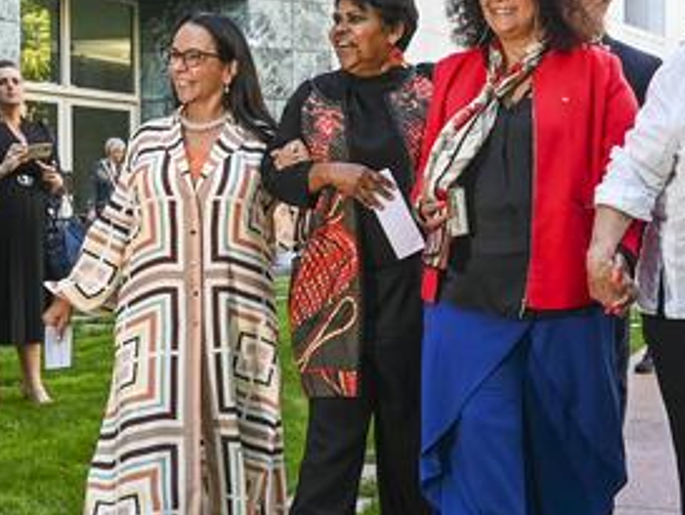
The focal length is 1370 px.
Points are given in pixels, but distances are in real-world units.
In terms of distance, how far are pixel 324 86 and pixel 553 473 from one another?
1370mm

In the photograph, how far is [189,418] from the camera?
4117 millimetres

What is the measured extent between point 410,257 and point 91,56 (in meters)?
16.6

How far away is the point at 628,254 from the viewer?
359 centimetres

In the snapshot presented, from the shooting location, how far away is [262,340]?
14.0 ft

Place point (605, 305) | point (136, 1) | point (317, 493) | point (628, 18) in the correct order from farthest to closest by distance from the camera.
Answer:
point (628, 18)
point (136, 1)
point (317, 493)
point (605, 305)

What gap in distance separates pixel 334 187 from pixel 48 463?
306 cm

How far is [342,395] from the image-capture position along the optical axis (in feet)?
13.4

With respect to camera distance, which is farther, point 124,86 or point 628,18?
point 628,18

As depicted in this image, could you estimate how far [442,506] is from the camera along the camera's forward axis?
374 centimetres

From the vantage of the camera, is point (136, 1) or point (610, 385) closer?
point (610, 385)

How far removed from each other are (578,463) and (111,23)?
17.4 metres

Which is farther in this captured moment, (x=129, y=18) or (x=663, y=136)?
(x=129, y=18)

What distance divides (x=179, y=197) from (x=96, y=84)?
53.9ft

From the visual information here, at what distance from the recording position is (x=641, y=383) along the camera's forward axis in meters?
8.85

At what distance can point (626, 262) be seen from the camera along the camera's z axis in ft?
11.8

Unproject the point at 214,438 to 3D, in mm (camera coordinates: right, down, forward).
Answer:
(-380, 543, 4194)

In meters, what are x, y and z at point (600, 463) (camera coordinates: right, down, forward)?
(0.71, 0.57, 3.71)

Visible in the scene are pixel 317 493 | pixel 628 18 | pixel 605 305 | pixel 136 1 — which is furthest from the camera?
pixel 628 18

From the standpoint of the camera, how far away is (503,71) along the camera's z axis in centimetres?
382

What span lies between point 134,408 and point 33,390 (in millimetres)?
4452

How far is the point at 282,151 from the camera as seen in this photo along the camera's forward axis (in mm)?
4105

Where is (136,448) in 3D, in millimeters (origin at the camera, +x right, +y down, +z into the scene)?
(-593, 556, 4097)
